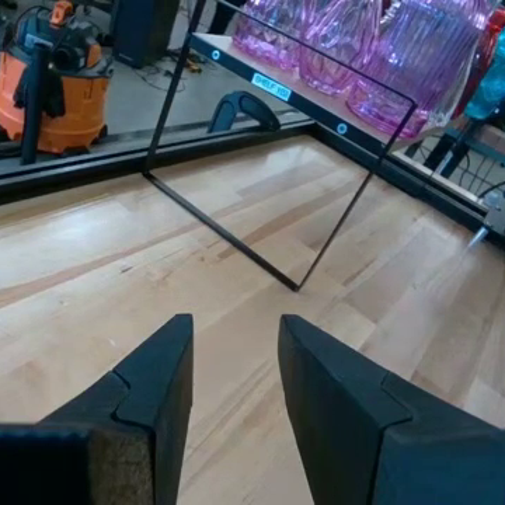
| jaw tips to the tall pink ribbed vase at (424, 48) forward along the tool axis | 10.3in |
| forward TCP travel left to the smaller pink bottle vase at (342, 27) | 11.7in |
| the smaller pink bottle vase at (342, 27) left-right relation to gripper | Right |
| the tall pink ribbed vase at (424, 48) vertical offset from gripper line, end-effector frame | 3.4in up |
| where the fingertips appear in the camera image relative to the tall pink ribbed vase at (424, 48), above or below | Below |
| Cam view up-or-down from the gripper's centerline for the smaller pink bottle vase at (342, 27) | Up |
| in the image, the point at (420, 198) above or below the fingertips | Above |
